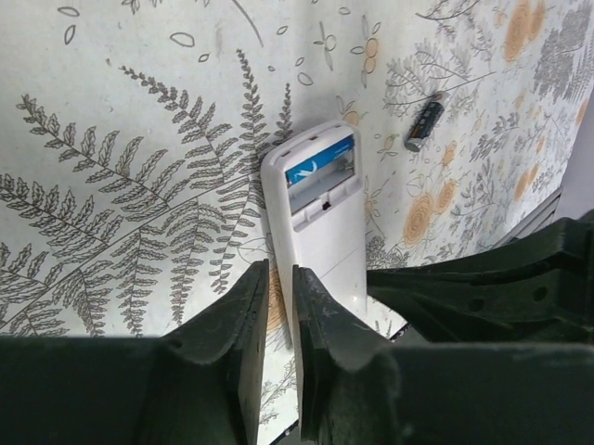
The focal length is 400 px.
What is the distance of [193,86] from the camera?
0.441 feet

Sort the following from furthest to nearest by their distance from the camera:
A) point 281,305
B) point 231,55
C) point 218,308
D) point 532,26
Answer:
point 532,26 → point 281,305 → point 231,55 → point 218,308

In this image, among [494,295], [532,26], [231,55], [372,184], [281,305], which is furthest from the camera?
[532,26]

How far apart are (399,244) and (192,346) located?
9.44 inches

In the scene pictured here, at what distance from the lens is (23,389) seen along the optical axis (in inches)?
1.20

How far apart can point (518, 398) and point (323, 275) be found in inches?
6.62

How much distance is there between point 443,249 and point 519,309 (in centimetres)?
19.4

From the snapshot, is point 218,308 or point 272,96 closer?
point 218,308

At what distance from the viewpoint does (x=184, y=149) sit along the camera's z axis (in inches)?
5.50

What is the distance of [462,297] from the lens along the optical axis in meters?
0.20

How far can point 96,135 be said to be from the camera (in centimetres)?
11.7

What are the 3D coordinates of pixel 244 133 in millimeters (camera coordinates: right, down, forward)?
(-21, -35, 157)

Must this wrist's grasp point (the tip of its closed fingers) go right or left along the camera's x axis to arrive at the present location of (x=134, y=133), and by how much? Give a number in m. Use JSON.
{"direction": "left", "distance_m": 0.046}

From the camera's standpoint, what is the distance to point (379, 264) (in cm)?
28.1

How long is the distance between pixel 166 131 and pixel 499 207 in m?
0.42

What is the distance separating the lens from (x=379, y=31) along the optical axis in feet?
0.64

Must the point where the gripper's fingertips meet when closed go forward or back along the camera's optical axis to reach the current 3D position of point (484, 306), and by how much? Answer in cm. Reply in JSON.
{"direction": "forward", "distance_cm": 4.2}

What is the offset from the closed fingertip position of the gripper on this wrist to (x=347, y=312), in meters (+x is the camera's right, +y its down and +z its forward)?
(0.018, 0.002, -0.052)

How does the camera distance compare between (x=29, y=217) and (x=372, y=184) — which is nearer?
(x=29, y=217)

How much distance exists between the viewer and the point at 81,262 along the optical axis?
0.414 feet

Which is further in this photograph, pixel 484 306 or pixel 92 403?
pixel 484 306

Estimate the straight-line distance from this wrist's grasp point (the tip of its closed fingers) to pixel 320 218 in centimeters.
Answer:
4.2

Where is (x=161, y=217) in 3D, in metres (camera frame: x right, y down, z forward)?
(-0.049, -0.002, 0.142)

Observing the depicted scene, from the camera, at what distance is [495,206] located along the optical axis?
17.18 inches

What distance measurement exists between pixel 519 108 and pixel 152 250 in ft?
1.24

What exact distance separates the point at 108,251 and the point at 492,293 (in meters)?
0.17

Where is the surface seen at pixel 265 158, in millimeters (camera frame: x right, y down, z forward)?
(-13, -26, 164)
